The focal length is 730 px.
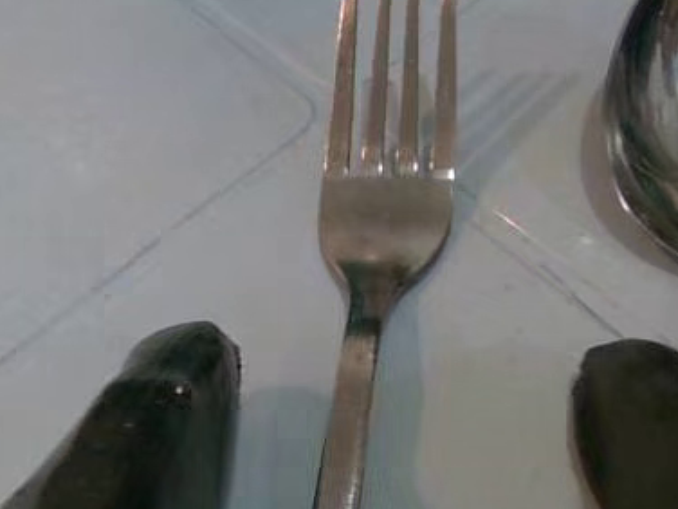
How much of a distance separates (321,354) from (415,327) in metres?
0.015

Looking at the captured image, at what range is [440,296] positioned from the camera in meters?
0.118

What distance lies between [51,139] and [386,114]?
7.1cm

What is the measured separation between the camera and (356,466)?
0.098 metres

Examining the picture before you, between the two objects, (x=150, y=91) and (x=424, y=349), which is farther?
(x=150, y=91)

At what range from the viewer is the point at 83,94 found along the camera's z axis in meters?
0.168

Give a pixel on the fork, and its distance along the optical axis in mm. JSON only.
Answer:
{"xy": [372, 253], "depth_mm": 122}

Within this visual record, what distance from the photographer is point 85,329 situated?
12.1cm

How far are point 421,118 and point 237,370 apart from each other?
6.6 cm

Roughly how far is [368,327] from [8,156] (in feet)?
0.298

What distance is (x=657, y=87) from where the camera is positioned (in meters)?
0.121

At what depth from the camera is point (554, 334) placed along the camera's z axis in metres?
0.111

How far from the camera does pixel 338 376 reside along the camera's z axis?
0.108 meters

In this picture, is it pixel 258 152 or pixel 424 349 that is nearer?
pixel 424 349

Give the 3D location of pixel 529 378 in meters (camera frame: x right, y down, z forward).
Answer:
(0.028, 0.018, 0.107)

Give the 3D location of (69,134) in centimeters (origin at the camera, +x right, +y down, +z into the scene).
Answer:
(-5.7, -2.5, 15.8)

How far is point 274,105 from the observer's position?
0.511 feet

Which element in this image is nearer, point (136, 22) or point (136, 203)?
point (136, 203)
